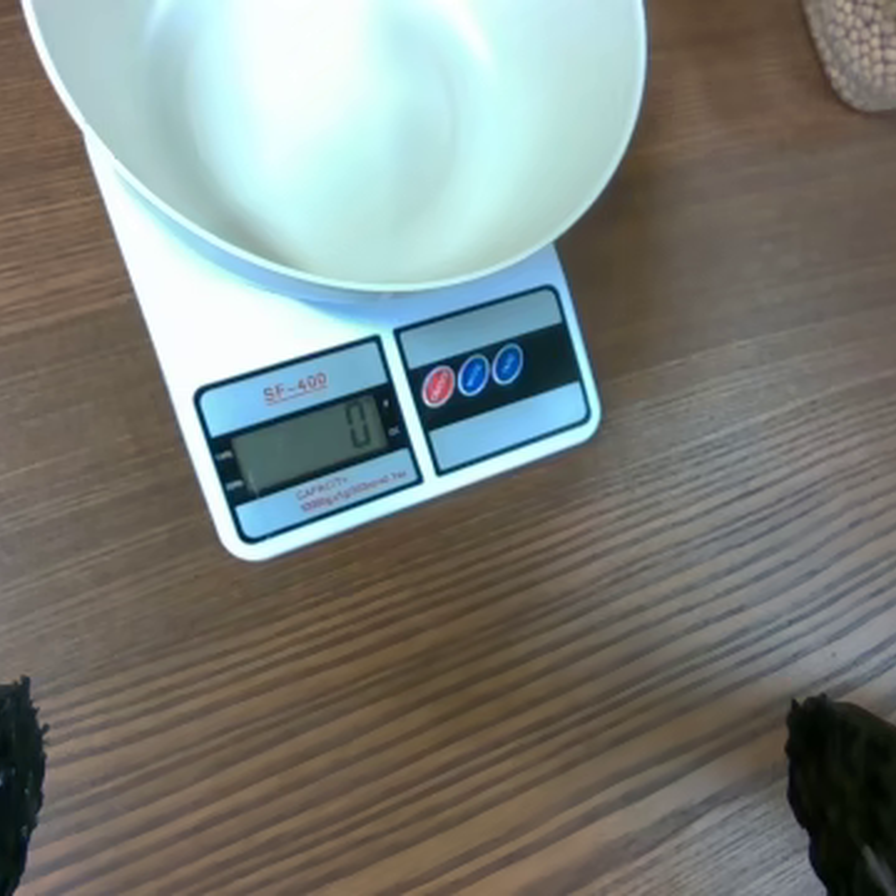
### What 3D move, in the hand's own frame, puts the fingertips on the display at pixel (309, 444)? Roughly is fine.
In the end effector's frame, the offset from the fingertips to the display at pixel (309, 444) is 2 inches left, 2 inches down and 7 inches forward.

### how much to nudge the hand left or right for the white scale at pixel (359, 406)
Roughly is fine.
About 1 inch to the left, I think.

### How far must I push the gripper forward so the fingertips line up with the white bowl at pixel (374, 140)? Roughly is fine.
9 inches ahead.

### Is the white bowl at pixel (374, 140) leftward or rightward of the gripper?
Confirmed: left.

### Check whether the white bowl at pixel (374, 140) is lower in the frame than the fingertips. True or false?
False.

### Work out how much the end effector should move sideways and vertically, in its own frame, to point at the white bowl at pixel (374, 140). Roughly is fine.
The gripper should go 1 inch left and 2 inches up.

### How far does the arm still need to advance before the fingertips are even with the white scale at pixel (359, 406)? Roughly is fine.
The white scale at pixel (359, 406): 8 inches.

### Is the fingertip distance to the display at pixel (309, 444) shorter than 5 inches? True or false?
False.

